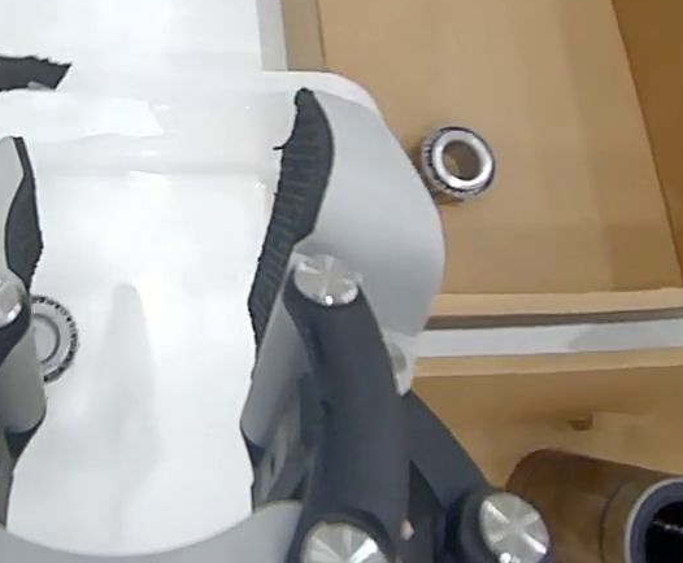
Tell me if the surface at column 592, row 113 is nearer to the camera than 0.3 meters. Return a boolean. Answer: False
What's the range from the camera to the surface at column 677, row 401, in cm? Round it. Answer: 34 centimeters
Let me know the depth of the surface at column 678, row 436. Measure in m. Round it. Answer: 0.37 meters
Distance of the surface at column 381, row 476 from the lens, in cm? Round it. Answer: 7 centimeters
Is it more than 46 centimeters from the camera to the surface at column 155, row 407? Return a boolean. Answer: False
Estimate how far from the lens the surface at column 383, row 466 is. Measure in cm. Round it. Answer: 8 centimeters
